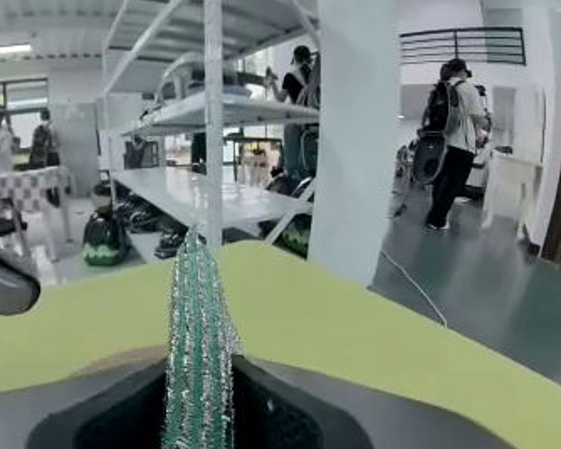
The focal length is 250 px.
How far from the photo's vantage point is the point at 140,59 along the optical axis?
120.2cm

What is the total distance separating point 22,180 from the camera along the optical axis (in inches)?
47.38

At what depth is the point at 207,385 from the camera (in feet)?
0.227

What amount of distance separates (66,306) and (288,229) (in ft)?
3.937

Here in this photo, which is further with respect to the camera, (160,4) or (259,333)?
(160,4)

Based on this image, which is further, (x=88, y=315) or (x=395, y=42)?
(x=395, y=42)

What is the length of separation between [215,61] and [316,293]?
665mm

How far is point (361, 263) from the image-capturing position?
109.7 centimetres

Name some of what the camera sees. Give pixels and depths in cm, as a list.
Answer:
- scrubber (195, 311): 9.1 cm

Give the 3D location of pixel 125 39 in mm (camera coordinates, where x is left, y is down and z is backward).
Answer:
(1178, -1594, -1578)

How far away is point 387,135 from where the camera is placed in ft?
3.100

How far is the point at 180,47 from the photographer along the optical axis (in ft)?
3.804

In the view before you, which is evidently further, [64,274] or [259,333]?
[64,274]

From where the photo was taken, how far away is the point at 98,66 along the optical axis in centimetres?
349.9

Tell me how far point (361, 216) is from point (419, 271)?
731 mm

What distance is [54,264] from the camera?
4.825 feet

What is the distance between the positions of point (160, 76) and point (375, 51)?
5.081ft

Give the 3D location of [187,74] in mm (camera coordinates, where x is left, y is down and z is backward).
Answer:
(345, -618, -899)
